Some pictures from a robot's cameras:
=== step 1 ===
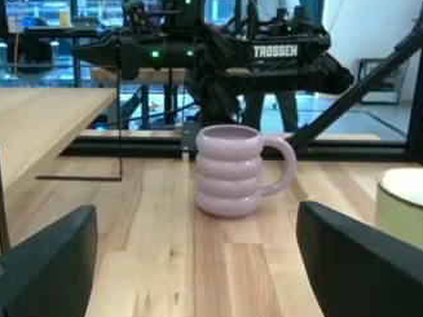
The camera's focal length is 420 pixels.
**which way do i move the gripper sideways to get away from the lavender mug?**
left

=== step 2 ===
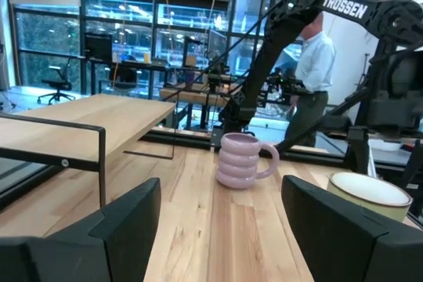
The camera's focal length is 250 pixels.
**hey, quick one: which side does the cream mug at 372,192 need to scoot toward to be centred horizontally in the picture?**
left

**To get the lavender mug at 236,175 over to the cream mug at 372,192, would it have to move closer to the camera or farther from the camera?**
closer

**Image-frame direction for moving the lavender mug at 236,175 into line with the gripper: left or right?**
left

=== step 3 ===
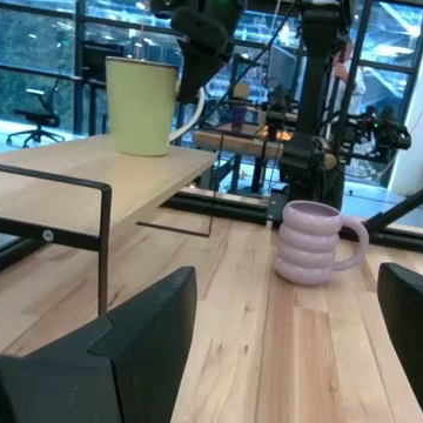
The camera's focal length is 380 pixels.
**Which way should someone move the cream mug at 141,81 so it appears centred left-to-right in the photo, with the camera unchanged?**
right

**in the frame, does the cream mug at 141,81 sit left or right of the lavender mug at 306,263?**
left

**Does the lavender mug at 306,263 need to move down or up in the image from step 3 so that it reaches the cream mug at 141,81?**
up

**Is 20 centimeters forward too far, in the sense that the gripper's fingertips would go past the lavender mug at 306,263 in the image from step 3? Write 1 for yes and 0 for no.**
0

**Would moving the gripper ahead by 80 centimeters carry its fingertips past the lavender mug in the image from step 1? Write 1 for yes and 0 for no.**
1

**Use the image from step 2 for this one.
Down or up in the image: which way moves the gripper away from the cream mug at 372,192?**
up

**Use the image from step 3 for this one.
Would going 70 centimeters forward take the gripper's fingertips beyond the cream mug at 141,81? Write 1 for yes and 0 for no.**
1

